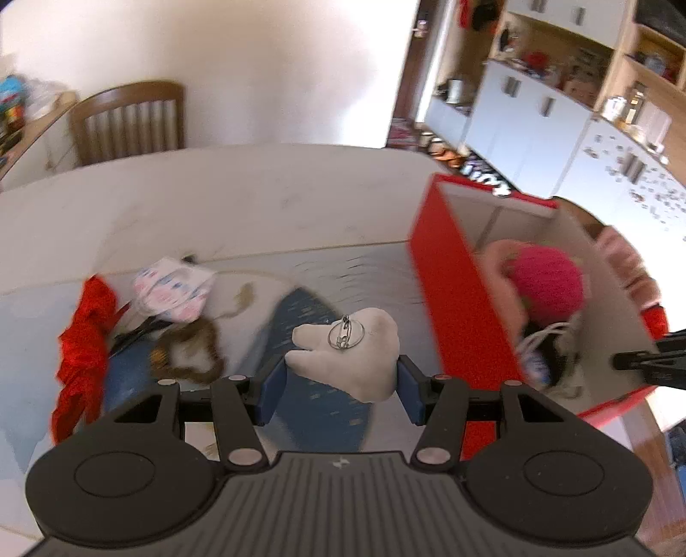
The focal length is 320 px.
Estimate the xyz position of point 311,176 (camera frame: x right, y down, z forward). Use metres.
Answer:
(-0.046, -0.175, 0.483)

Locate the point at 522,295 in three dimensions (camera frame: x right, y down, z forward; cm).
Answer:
(17.7, 0.8, 27.9)

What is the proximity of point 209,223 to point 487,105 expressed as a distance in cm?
246.6

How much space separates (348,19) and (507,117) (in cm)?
155.7

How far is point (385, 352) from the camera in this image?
132mm

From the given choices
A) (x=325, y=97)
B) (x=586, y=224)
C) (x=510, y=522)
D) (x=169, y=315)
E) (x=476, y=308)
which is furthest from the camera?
(x=325, y=97)

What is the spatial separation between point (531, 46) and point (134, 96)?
105.38 inches

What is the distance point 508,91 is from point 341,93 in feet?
5.009

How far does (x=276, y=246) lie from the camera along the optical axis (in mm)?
368

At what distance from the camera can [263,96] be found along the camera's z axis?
102.1 cm

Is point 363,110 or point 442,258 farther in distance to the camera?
point 363,110

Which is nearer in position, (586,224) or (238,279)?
(238,279)

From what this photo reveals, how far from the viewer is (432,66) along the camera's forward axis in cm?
236.7

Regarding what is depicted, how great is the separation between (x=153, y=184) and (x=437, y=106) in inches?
114.05

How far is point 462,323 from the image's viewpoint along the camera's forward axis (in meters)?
0.253

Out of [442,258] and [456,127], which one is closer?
[442,258]

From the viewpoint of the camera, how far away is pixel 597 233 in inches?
22.08

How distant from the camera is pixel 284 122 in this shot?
44.65 inches

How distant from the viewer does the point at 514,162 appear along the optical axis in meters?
1.942

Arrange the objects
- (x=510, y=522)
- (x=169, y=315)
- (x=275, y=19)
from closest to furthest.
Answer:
(x=510, y=522)
(x=169, y=315)
(x=275, y=19)

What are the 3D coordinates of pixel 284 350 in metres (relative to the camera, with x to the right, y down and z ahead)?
(-0.051, 0.056, 0.280)

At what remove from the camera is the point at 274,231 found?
38.4 centimetres

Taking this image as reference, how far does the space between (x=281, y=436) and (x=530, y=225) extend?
1.292 ft
